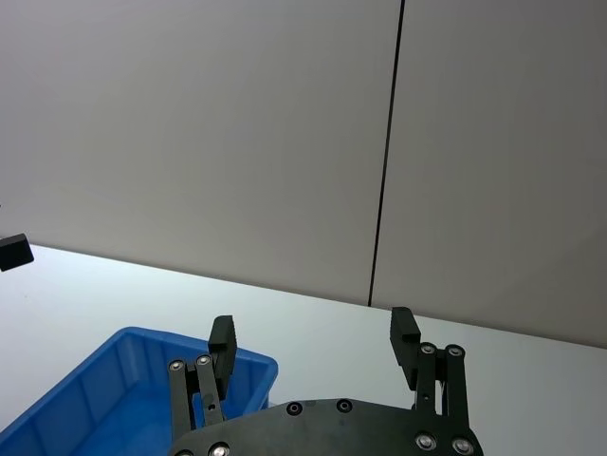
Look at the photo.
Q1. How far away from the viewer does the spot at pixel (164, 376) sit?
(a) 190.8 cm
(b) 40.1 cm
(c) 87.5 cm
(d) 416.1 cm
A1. (b) 40.1 cm

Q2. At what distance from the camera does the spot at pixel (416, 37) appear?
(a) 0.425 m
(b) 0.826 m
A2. (a) 0.425 m

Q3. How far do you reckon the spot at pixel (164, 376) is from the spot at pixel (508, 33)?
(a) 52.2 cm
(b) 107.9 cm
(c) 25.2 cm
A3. (a) 52.2 cm

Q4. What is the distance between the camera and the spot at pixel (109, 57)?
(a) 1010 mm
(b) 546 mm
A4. (b) 546 mm

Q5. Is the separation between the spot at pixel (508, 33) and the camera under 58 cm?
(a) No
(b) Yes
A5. (b) Yes

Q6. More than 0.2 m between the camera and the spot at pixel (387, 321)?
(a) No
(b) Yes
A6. (b) Yes

